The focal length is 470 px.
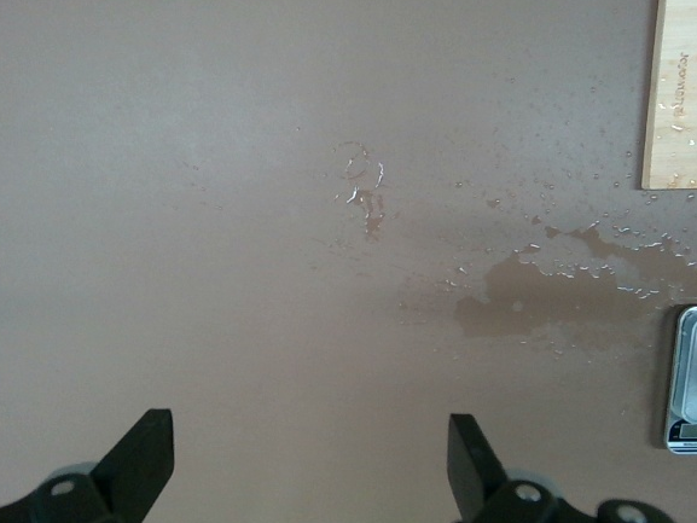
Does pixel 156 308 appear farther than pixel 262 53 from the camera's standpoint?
Yes

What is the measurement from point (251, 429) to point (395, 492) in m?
0.22

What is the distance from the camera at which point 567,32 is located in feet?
1.79

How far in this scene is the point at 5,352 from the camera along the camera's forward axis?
612 millimetres

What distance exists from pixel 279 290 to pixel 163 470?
0.46m

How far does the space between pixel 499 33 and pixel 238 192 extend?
36.2cm

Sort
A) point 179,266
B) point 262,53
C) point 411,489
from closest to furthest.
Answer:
point 262,53, point 179,266, point 411,489

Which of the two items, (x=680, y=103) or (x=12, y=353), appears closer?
(x=680, y=103)

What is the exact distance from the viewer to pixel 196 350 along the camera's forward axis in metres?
0.61

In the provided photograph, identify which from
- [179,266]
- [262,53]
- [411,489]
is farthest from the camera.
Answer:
[411,489]

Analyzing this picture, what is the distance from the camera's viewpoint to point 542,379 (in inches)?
24.59

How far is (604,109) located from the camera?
0.56 metres

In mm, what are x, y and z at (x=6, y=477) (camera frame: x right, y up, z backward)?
(-481, -304, -645)

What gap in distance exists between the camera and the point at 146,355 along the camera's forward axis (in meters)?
0.61

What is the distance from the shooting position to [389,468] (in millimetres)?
647

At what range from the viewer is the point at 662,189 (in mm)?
575

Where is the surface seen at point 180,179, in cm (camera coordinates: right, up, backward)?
(-20.7, 10.1, -57.3)

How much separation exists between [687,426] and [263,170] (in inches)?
25.16

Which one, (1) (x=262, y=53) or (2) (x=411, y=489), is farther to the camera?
(2) (x=411, y=489)

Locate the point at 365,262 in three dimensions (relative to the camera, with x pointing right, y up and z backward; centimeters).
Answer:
(2.1, -0.1, -59.4)

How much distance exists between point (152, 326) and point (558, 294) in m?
0.53

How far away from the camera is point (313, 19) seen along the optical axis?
0.54 metres

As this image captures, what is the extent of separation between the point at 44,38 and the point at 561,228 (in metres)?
0.66
